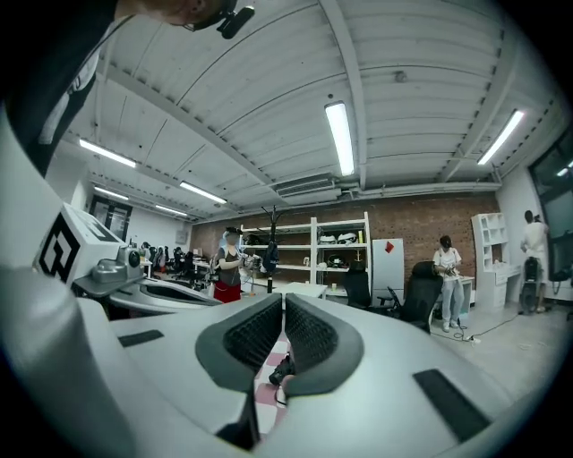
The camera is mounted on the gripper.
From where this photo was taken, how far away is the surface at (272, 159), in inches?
92.7

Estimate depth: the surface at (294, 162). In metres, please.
2.405

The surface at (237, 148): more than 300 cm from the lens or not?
no

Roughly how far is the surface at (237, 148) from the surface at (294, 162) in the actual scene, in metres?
1.051

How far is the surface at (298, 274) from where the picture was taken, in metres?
3.182

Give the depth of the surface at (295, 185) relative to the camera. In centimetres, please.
286.4

